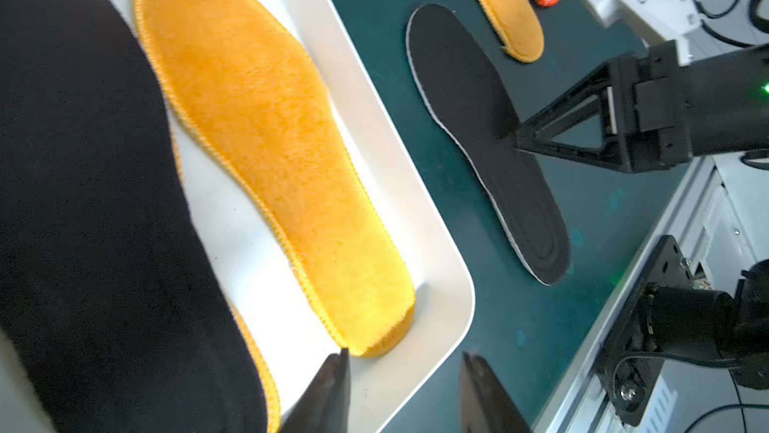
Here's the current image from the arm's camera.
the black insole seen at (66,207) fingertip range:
14.3 centimeters
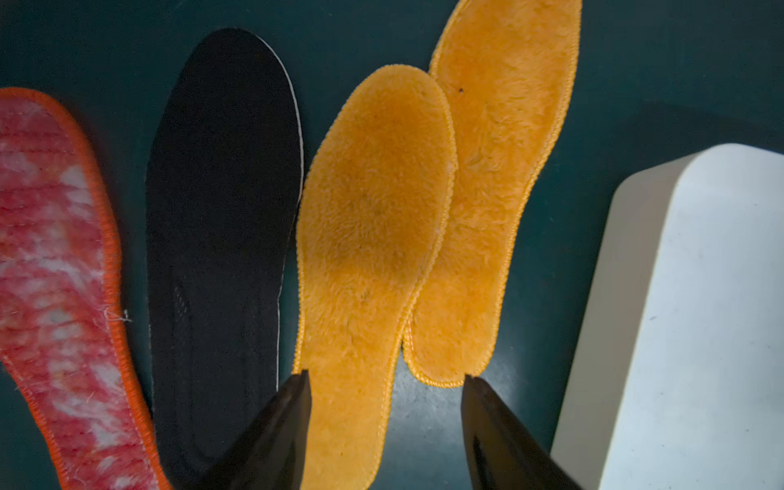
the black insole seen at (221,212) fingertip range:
12.1 centimeters
